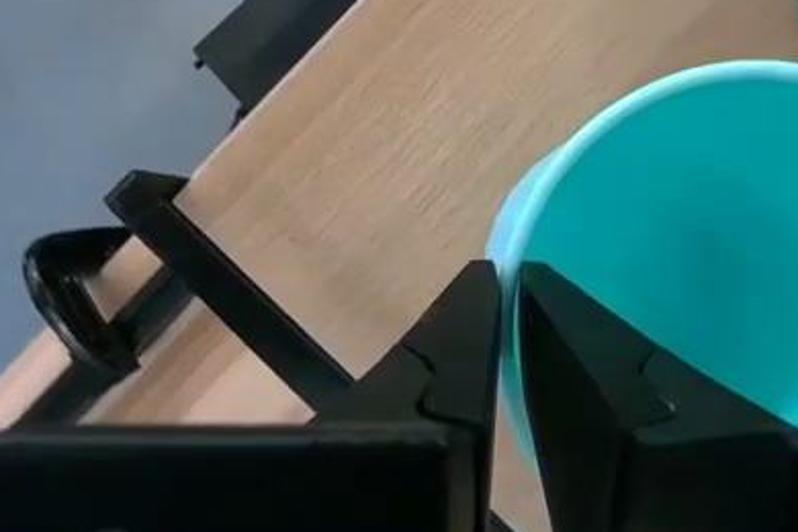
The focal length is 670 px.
Q1. how much to move the arm left or right and up or down so it lines up with the teal cup seen at x=760, y=207
No need to be exact. Tell me briefly.
A1. 5cm to the right and 1cm up.

Q2. Does the TCP fall short of the teal cup seen at x=760, y=207 after 4cm along its heading?
A2. Nope.

